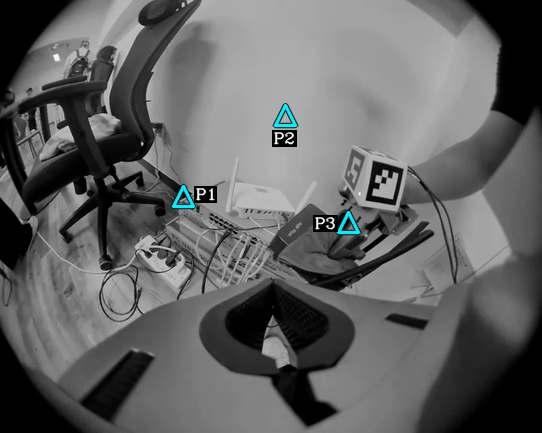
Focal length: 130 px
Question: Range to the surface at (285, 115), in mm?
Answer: approximately 351 millimeters

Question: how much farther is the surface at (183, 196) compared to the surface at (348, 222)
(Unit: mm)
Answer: approximately 523 millimeters

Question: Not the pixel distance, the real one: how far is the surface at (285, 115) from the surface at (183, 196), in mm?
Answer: approximately 773 millimeters

